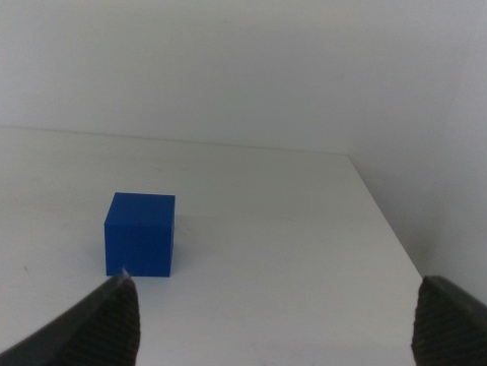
Camera view: the blue cube left or right of the gripper?
[a] left [b] right
a

Estimate the camera's range to the blue cube.
[a] 0.364 m [b] 0.230 m
a

